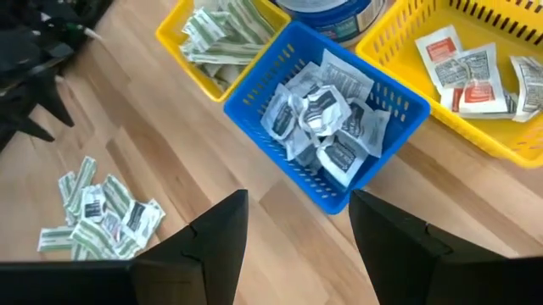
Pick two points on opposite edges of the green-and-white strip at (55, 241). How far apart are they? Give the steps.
Physical size ~ 3.4 cm
Edge pixels: (54, 228), (56, 249)
Apparent size = sqrt((56 - 54)**2 + (249 - 228)**2) = 21 px
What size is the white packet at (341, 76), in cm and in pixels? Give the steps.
Physical size ~ 5.3 cm
Edge pixels: (321, 64), (368, 94)
Apparent size = sqrt((368 - 321)**2 + (94 - 64)**2) = 56 px
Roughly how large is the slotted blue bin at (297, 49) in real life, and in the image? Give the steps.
Physical size ~ 11.2 cm
Edge pixels: (275, 162), (365, 62)
Apparent size = sqrt((365 - 275)**2 + (162 - 62)**2) = 135 px
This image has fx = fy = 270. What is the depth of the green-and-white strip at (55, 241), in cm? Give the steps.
Distance from the camera = focal length * physical size / apparent size = 270 * 3.4 / 21 = 43.7 cm
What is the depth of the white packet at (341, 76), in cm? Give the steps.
Distance from the camera = focal length * physical size / apparent size = 270 * 5.3 / 56 = 25.6 cm
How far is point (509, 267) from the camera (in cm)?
4.1
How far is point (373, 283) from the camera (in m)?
0.09
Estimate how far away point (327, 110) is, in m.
0.24
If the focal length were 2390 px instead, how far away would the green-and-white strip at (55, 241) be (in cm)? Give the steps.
Distance from the camera = focal length * physical size / apparent size = 2390 * 3.4 / 21 = 387.0 cm
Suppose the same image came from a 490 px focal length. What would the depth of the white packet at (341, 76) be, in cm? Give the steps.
Distance from the camera = focal length * physical size / apparent size = 490 * 5.3 / 56 = 46.4 cm
